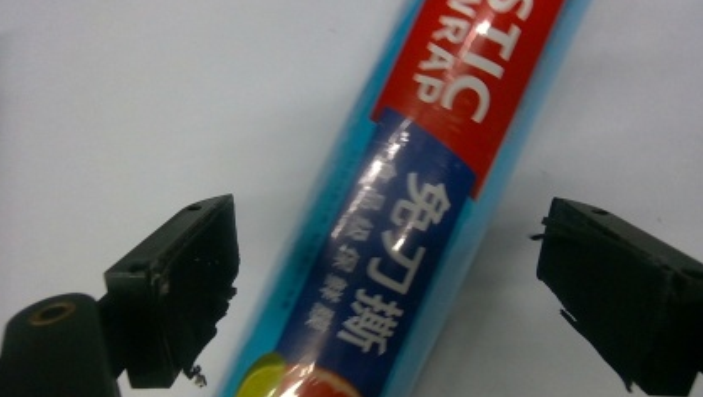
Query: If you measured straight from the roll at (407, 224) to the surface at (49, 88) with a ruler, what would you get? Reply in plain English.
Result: The distance is about 27.5 cm.
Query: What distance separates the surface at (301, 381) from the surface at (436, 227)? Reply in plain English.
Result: They're about 5.5 cm apart.
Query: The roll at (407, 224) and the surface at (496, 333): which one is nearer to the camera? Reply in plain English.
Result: The roll at (407, 224) is closer.
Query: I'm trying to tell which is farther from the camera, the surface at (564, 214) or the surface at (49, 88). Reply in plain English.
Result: The surface at (49, 88) is the farther one.
